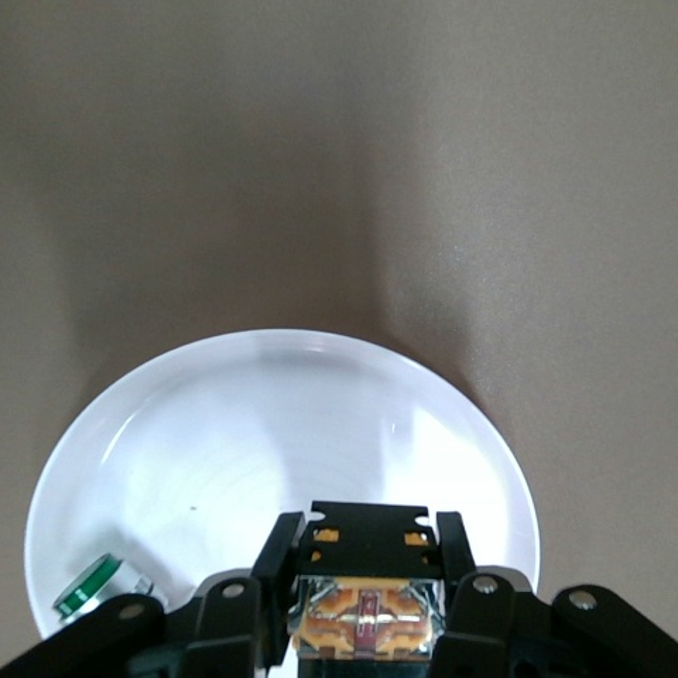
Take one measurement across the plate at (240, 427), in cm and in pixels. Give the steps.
True size ≈ 16.4 cm
Edge pixels: (34, 495), (508, 447)
Size in pixels = sqrt((508 - 34)^2 + (495 - 447)^2) = 476 px
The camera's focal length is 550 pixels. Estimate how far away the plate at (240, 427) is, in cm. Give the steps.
Distance = focal length * true size / size in pixels = 550 * 16.4 / 476 = 18.9 cm
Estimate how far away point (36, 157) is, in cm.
17.9
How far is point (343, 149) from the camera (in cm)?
18.4
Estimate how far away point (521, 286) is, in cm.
19.8
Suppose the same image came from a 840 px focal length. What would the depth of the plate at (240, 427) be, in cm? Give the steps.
Distance = focal length * true size / size in pixels = 840 * 16.4 / 476 = 28.9 cm
